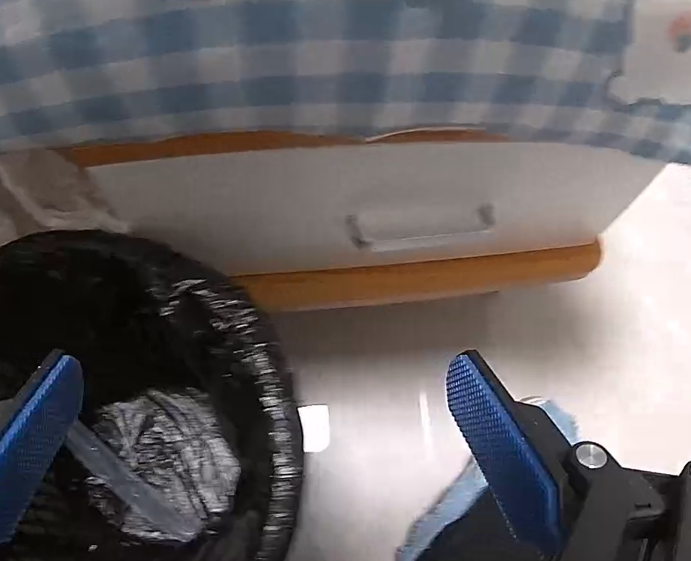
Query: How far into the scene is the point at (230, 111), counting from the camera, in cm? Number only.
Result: 14.7
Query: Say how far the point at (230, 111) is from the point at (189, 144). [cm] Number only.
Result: 7.7
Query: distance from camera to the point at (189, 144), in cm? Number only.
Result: 21.4
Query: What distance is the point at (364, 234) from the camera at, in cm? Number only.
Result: 29.8
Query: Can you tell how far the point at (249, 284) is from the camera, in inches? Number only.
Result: 14.0
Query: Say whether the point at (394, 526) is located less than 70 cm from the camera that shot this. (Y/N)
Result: Y
